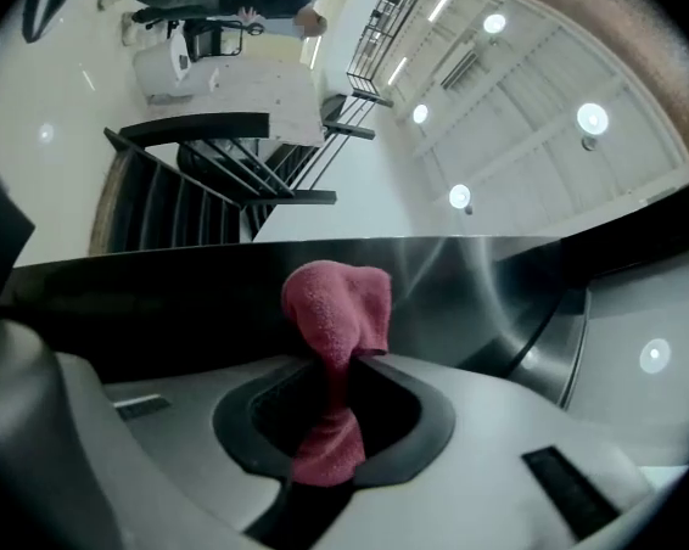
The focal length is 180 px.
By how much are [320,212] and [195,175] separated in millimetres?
2132

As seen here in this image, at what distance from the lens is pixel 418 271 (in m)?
0.183

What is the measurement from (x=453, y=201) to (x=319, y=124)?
3.130 meters

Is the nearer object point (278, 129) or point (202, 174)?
point (278, 129)

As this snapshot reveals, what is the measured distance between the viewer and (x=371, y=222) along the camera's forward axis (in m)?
3.637

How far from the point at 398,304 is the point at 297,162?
9.443 ft

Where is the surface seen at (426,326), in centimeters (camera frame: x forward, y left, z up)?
(18.1, -8.5, -5.5)

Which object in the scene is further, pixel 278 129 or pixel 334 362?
pixel 278 129

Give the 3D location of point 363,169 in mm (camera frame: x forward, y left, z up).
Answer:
(3687, -436, 2340)

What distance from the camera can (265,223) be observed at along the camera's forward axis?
292.2 cm

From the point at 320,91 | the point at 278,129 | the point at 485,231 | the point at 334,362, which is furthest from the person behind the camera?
the point at 485,231

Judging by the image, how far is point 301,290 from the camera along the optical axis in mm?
107

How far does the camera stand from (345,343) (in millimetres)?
101

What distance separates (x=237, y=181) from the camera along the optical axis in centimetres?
158.6

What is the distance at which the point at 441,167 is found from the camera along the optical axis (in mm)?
3917

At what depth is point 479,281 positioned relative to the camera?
0.727ft

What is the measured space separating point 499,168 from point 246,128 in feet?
14.310

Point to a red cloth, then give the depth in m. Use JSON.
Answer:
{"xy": [337, 302], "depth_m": 0.106}
